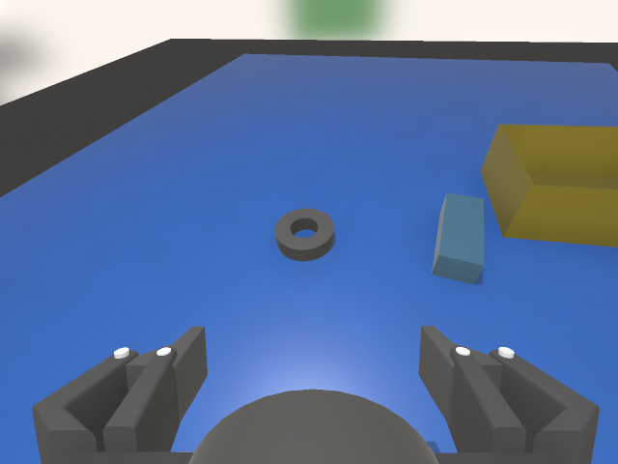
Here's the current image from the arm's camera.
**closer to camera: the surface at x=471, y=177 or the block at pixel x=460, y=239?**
Looks like the block at pixel x=460, y=239.

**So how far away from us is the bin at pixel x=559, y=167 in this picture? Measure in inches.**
Looks like 15.2 in.

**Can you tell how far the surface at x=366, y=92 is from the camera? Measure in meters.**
Maybe 0.649 m.

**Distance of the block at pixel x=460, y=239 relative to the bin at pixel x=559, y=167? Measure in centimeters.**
Looks like 22.5 cm.

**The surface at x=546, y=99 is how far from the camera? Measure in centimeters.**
About 56.2 cm from the camera.

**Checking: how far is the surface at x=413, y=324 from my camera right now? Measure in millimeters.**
262 mm from the camera.

